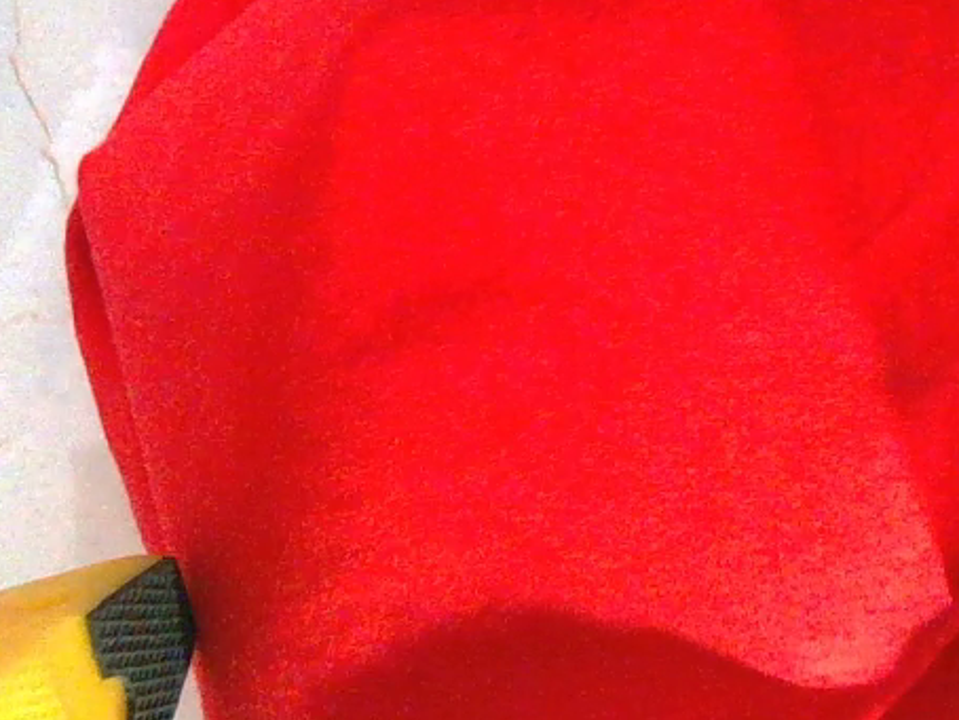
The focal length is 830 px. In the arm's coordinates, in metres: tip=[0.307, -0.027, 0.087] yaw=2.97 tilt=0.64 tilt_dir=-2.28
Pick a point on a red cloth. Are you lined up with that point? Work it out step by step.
Red cloth: at (613, 340)
Going straight down, the gripper lands at: (579, 597)
Gap right in the picture ≈ 0.002 m
Gap up in the picture ≈ 0.029 m
Picture right, in the arm's axes = (cos(yaw), sin(yaw)) = (cos(2.97), sin(2.97)) = (-0.985, 0.171)
Picture up, in the arm's axes = (-sin(yaw), cos(yaw)) = (-0.171, -0.985)
Move = gap right · picture right + gap up · picture up = 0.002 · (-0.985, 0.171) + 0.029 · (-0.171, -0.985) = (-0.007, -0.028) m
Target = tip + move = (0.307, -0.027) + (-0.007, -0.028) = (0.300, -0.055) m
Distance to move = √((-0.007)² + (-0.028)²) = 0.029 m
Lined up (within 0.02 m)? 0.029 ≥ 0.02, so no
